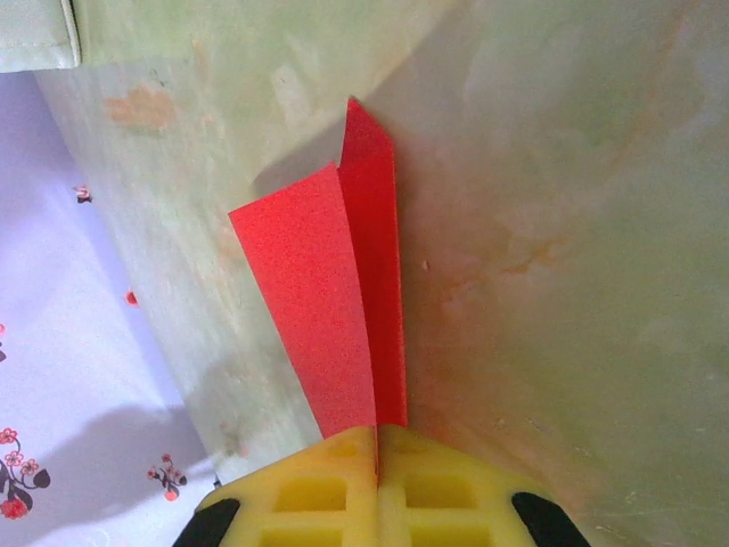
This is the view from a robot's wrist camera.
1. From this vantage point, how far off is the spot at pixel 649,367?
6.2 cm
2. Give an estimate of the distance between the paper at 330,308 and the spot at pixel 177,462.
68.4 cm
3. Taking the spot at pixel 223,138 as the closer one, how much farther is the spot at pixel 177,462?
52.9 cm
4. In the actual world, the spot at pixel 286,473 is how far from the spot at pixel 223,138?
11.9 cm
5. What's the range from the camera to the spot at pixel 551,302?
7.1 cm
